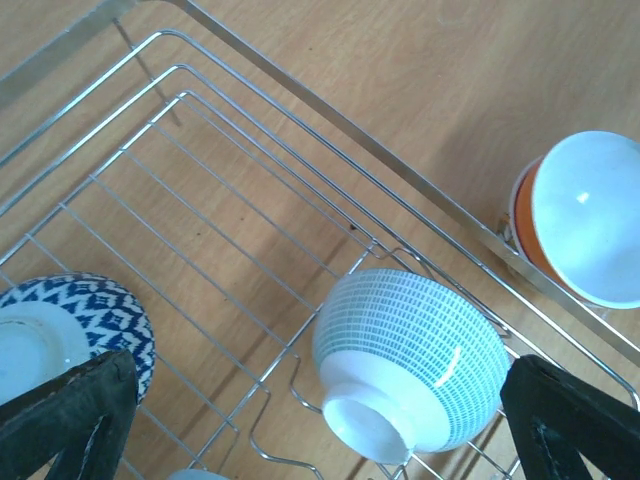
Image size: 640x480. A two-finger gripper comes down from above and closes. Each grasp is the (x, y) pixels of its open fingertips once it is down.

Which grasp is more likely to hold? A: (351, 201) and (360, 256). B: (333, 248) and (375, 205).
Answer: B

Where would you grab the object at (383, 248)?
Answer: [[342, 240], [365, 213]]

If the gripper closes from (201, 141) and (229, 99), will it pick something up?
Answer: Yes

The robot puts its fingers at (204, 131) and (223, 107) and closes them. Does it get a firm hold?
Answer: Yes

